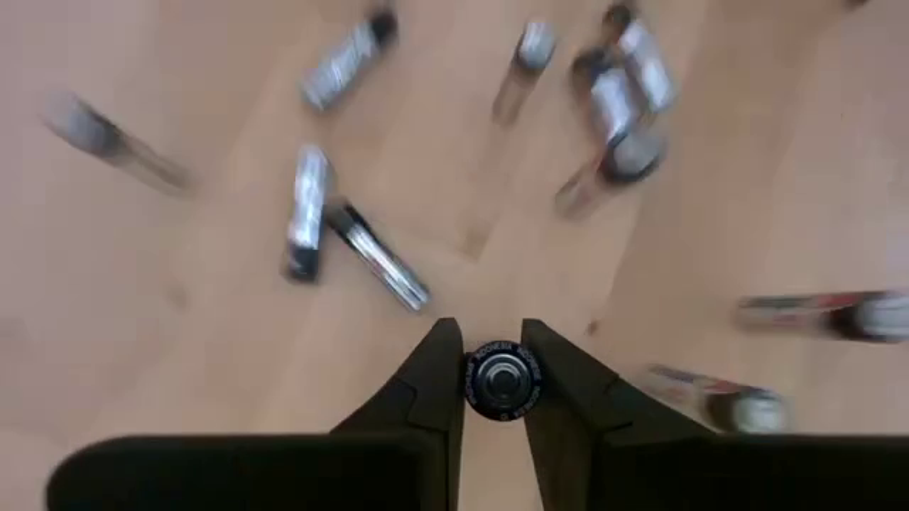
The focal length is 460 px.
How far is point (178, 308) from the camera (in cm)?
14.9
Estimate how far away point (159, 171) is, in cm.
14.9
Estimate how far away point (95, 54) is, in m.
0.157
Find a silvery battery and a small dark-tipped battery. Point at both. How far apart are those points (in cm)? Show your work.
Silvery battery: at (314, 168), depth ≈ 15.1 cm
Small dark-tipped battery: at (345, 220), depth ≈ 15.1 cm
Offset in the image plane ≈ 2.0 cm
Depth offset = 15.1 - 15.1 = 0.0 cm
Straight-line distance = √(offset in the image plane² + depth offset²) = √(2.0² + 0.0²) = 2.0 cm
